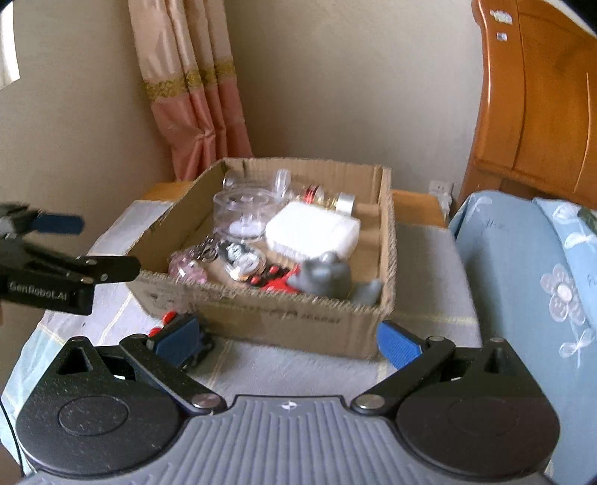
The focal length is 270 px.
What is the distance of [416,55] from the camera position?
0.60 m

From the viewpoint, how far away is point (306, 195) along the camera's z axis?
0.34 metres

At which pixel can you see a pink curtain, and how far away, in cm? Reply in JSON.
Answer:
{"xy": [197, 97], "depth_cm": 58.5}

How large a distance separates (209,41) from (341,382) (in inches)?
30.44

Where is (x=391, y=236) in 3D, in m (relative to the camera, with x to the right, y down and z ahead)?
(0.094, -0.018, 0.241)

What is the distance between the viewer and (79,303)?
11.4 centimetres

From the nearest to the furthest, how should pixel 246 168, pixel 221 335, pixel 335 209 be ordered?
pixel 221 335 < pixel 335 209 < pixel 246 168

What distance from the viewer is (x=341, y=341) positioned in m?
0.21

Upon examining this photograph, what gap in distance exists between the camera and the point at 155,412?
0.05 m

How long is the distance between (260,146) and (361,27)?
57.4 cm

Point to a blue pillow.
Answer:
(569, 233)

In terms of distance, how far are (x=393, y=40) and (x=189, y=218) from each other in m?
0.77

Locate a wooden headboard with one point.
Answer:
(533,93)

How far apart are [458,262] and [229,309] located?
28.5 cm

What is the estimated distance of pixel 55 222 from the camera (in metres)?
0.18

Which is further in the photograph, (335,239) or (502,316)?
(502,316)

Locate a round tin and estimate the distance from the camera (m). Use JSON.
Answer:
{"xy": [243, 263], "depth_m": 0.301}

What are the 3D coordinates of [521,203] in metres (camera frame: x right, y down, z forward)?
(0.627, -0.143, 0.548)

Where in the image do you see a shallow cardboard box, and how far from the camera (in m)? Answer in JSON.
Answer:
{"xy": [269, 317], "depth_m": 0.216}

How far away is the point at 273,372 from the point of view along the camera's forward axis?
23.6 centimetres

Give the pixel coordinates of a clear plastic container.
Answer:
[244, 212]

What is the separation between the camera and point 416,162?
33.02 inches

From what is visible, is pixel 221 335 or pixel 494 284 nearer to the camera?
pixel 221 335
